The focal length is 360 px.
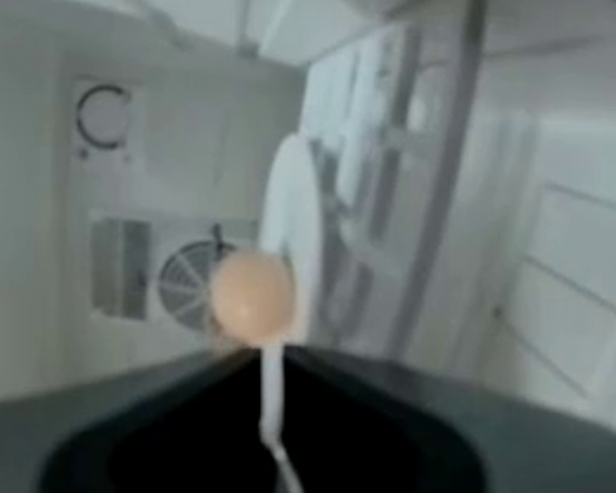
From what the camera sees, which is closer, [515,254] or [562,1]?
[562,1]

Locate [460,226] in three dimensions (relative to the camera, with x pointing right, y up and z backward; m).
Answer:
(0.133, 0.015, -0.305)

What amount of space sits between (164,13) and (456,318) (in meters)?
0.34

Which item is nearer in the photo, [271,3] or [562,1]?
[562,1]

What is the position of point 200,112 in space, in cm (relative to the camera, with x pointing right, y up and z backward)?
(-7.4, 9.1, -22.5)

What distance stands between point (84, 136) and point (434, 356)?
36.6 cm

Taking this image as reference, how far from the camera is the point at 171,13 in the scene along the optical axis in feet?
0.35

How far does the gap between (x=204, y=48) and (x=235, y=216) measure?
123mm

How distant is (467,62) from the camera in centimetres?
6.7

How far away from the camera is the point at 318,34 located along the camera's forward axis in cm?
12.0

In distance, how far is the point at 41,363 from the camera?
0.788ft

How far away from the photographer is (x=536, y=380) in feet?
0.84

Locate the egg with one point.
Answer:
[252,292]

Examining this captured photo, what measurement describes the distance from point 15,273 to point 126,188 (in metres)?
0.10

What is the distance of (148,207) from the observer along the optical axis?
24.3cm

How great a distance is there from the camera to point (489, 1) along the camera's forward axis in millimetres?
69

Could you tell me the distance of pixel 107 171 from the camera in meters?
0.23

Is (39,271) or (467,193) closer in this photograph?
(39,271)
